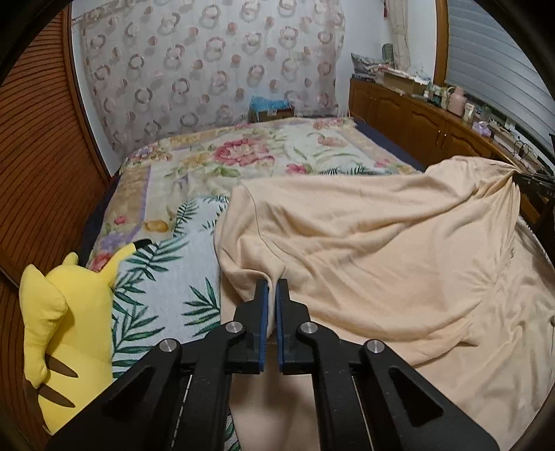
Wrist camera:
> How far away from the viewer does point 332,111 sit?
Roughly 174.1 cm.
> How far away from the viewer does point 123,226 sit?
Roughly 51.3 cm.
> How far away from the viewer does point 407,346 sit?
Roughly 11.5 cm.
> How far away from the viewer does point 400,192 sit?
Roughly 22.4 cm.
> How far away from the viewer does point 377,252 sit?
Roughly 17.1 cm.
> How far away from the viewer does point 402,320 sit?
Roughly 12.7 cm.
